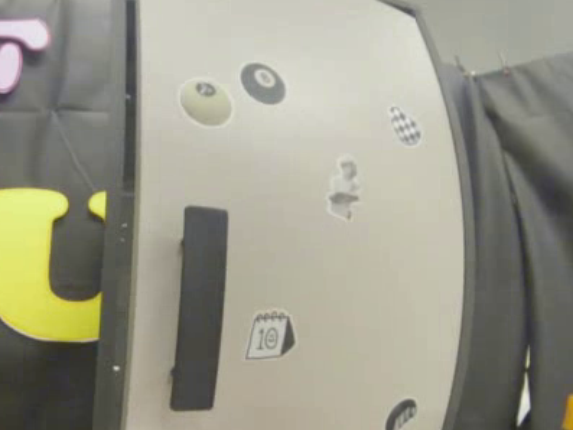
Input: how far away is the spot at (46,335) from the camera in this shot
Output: ~68.7 centimetres
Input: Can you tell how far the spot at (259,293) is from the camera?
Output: ~36.0 centimetres
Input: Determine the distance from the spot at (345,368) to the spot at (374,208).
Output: ~16.2 centimetres
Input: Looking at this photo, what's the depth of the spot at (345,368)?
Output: ~39.0 centimetres
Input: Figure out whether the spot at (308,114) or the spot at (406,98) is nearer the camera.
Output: the spot at (308,114)
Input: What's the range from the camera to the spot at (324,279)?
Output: ~39.2 centimetres
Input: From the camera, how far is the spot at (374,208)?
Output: ~43.4 centimetres
